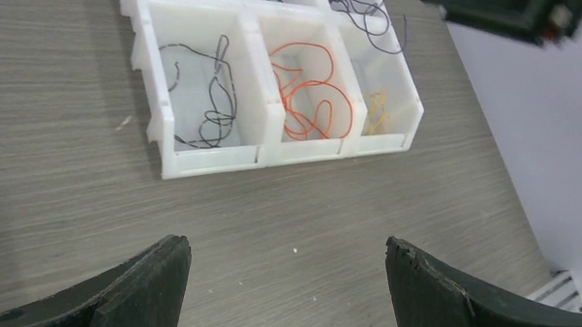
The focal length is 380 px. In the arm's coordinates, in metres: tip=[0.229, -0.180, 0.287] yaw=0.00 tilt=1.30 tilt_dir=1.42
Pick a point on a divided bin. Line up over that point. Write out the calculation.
Divided bin: pixel (259, 81)
Where the gripper would land: (158, 311)
Gap right in the image ≈ 0.061 m
Gap up in the image ≈ 0.236 m
Image right, in the arm's axes = (cos(yaw), sin(yaw)) = (cos(0.00), sin(0.00)) = (1.000, 0.000)
Image up, in the arm's axes = (-sin(yaw), cos(yaw)) = (0.000, 1.000)
Move = gap right · image right + gap up · image up = 0.061 · (1.000, 0.000) + 0.236 · (0.000, 1.000) = (0.061, 0.236) m
Goal = tip + move = (0.229, -0.180) + (0.061, 0.236) = (0.290, 0.056) m
Length of the move = √(0.061² + 0.236²) = 0.244 m
Lined up before moving (within 0.02 m)? 0.244 ≥ 0.02, so no
